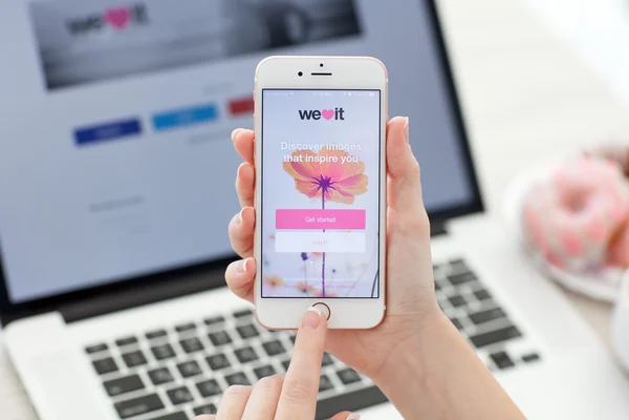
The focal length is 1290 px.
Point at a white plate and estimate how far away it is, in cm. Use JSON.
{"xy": [565, 278], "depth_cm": 86.8}
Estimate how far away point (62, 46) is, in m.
0.818
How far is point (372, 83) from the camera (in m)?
0.724
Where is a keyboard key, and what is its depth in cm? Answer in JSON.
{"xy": [138, 405], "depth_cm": 76.4}
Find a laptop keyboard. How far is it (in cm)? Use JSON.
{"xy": [480, 317], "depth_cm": 83.4}
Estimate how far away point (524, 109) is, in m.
1.040
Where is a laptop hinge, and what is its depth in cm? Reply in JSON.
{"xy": [145, 293], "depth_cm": 84.5}
